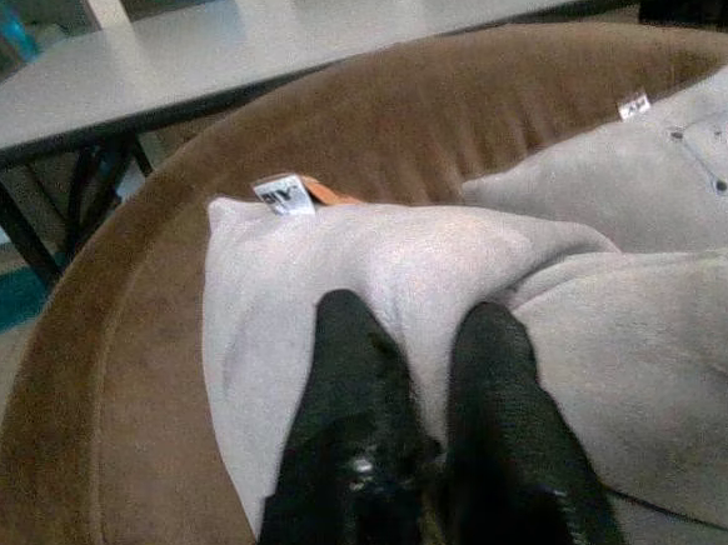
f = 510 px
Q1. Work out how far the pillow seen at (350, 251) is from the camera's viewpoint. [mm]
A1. 117 mm or so.

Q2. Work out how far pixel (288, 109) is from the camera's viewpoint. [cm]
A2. The camera is 49.0 cm from pixel (288, 109).

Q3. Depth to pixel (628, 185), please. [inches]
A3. Close to 14.9 in.

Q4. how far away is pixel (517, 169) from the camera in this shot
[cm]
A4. 44.9 cm, roughly.

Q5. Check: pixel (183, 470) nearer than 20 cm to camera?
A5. No.

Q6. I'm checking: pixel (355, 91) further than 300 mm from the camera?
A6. Yes.

